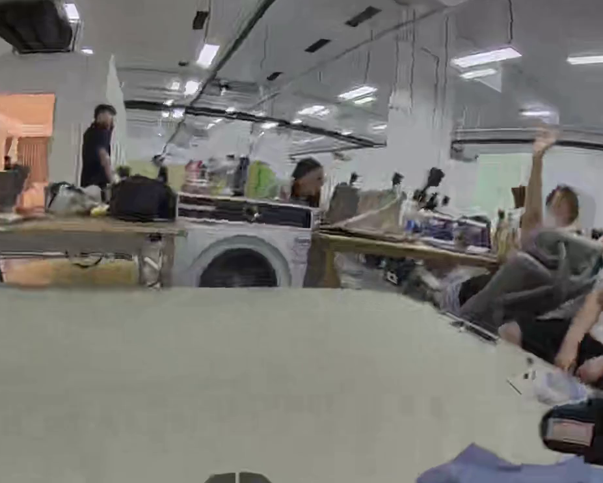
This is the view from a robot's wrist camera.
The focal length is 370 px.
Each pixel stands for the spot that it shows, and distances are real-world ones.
d(the point at <183, 468>, the point at <379, 315>):
89 cm.
estimated depth of the point at <195, 313>:
88 cm.
distance from camera to the point at <100, 214>:
127 cm.
further back: the point at <393, 226> or the point at <380, 386>:
The point at <393, 226>.
the point at <379, 315> observed depth:
114 cm.
